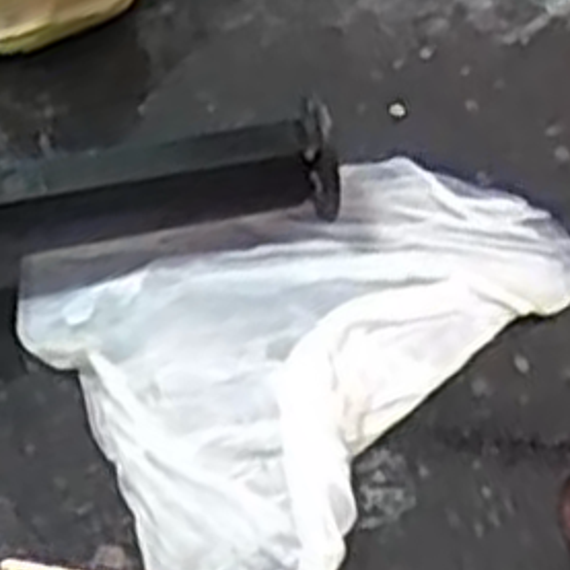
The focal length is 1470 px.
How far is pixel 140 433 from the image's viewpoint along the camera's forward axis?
21.1cm

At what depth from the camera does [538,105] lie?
10.44 inches

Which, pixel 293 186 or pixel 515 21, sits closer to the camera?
pixel 293 186

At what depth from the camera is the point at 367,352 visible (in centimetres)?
22.1

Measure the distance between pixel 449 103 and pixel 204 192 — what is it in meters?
0.059

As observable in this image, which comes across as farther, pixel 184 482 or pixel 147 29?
pixel 147 29

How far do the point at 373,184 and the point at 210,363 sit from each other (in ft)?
0.157

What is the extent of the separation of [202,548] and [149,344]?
3.9cm

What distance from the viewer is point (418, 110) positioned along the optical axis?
265 millimetres

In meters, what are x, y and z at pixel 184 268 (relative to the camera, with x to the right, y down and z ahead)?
(-0.016, -0.003, 0.236)

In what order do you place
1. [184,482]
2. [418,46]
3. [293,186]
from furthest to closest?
[418,46] > [293,186] > [184,482]

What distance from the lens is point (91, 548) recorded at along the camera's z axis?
0.199 meters

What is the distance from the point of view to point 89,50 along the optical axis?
0.926ft

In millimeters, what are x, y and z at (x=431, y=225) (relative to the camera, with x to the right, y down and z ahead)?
(24, -10, 241)

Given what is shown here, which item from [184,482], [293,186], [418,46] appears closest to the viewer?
[184,482]

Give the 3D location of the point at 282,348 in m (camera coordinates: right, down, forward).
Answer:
(0.000, 0.010, 0.223)

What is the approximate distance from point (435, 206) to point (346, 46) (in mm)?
49

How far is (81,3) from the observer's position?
0.273m

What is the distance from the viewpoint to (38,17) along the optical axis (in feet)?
0.884

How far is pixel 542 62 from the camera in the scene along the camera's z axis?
0.277 meters

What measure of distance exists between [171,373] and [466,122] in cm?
7.7

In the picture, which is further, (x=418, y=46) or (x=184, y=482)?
(x=418, y=46)

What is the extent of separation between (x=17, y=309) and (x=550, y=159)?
0.095m
